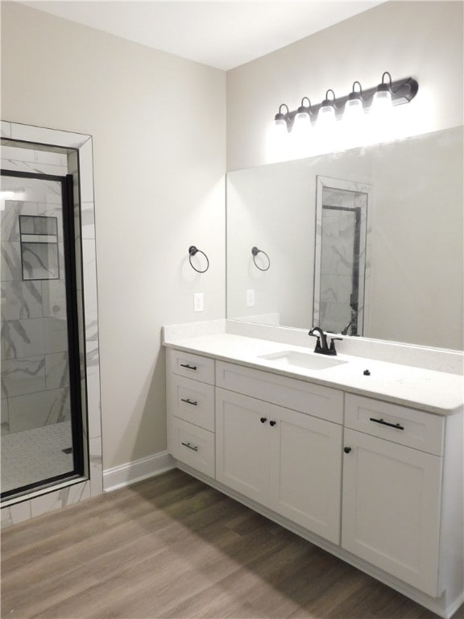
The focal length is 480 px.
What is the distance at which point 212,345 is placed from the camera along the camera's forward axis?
2.94 metres

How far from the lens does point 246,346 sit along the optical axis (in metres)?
2.90

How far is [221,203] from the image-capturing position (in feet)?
10.9

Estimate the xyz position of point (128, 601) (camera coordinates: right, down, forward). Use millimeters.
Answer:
(-426, 1202, 1985)

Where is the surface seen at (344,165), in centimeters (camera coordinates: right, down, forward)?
(60, -77, 259)

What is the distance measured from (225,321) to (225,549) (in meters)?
1.52

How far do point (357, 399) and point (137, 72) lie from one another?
2219mm

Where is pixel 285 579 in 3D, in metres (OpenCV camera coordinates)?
(0.23, 1.18, 2.11)

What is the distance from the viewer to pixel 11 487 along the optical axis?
271 centimetres

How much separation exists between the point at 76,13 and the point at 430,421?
8.32ft

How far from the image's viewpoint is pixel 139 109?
2.86m

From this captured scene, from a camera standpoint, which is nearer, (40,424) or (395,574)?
(395,574)

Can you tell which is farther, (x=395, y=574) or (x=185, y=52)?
(x=185, y=52)

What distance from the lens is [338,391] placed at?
2057 mm

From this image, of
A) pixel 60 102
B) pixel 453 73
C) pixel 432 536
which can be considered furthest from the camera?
pixel 60 102

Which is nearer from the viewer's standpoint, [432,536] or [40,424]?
[432,536]

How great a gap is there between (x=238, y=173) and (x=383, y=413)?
6.44 ft

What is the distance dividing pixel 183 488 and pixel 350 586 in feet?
3.87

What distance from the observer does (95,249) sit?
8.93ft

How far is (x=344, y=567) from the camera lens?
2189 mm

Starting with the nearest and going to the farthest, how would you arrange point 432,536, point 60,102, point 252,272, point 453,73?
point 432,536, point 453,73, point 60,102, point 252,272

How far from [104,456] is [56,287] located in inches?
41.9

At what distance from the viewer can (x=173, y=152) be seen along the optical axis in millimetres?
3037
